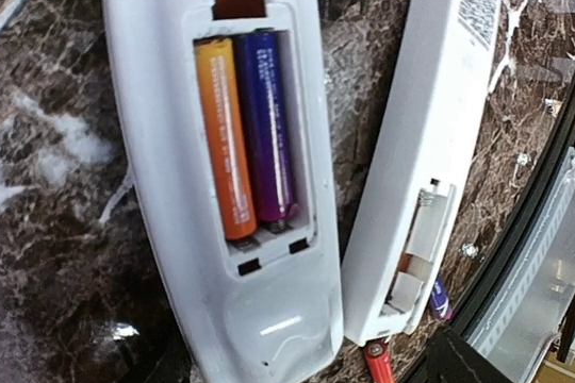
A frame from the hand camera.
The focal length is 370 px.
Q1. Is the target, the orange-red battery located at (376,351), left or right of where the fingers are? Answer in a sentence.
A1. The orange-red battery located at (376,351) is positioned to the gripper's right.

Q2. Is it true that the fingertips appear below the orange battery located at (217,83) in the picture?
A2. Yes.

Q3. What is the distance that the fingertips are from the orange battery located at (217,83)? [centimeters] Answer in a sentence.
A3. The gap from the gripper tips to the orange battery located at (217,83) is around 7.5 centimeters.

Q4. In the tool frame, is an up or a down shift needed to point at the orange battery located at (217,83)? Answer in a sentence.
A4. In the gripper frame, pointing straight at the orange battery located at (217,83) requires the gripper to move up.

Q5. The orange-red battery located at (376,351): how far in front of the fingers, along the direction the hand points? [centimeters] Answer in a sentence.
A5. The approach depth from the fingertips to the orange-red battery located at (376,351) is about 3.3 centimeters.

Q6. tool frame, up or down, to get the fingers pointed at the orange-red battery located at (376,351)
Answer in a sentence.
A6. In the gripper's frame, pointing straight at the orange-red battery located at (376,351) requires the gripper to move down.

